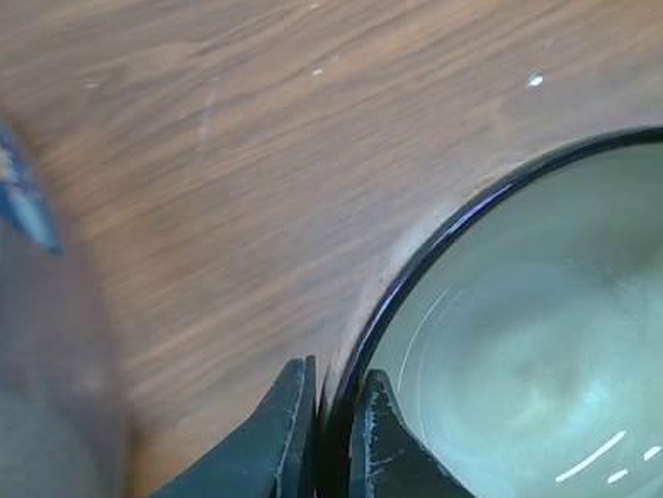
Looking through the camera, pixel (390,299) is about 121 mm away.
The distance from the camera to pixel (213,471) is 89 mm.
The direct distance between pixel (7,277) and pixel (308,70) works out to 175 mm.
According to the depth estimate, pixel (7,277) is 221 mm from the camera.
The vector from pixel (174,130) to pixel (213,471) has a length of 271 mm.
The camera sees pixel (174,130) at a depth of 337 mm.
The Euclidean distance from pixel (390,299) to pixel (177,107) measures 248 mm.
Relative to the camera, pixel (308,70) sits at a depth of 332 mm.
